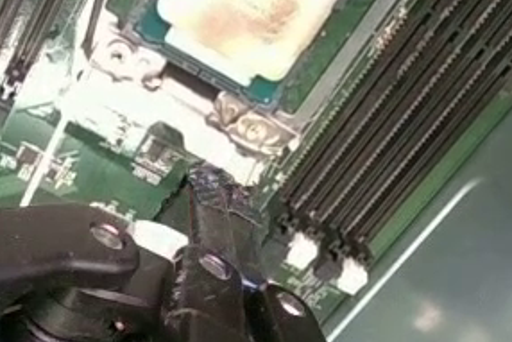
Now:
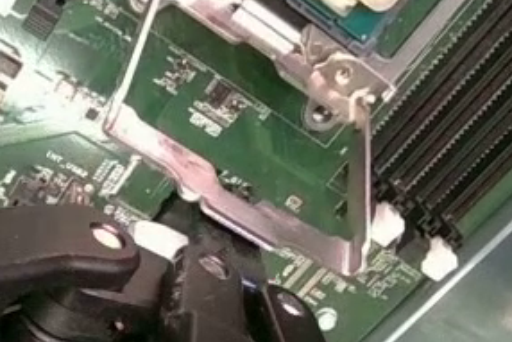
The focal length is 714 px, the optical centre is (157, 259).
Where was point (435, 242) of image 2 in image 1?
[347, 262]
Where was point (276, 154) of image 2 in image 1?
hidden
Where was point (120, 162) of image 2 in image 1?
hidden
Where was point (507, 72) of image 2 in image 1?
[395, 118]
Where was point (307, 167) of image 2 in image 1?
hidden
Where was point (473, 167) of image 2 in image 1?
[378, 196]
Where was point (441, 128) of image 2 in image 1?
[344, 167]
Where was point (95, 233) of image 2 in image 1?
on the gripper
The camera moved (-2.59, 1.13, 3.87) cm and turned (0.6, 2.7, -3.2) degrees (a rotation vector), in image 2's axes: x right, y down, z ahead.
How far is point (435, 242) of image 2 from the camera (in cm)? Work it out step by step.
Match in image 1: (347, 262)
Lens distortion: small
With the camera's turn undone = (347, 262) rotated by (-0.6, -2.7, 3.2) degrees = (311, 279)
Disparity in x = 311 - 435 = -124 px
Pixels from centre = 311 - 157 = 154 px
Depth = (focal length * move right - pixels from centre * move ahead) / disparity = (714 * (-2.59) - 154 * 3.87) / (-124) = (-1849.26 - 595.98) / (-124) = -2445.24 / (-124) = 19.7 cm
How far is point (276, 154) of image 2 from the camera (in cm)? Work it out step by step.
Match in image 1: hidden, so can't triangulate
Depth by eye ~ 19.8 cm
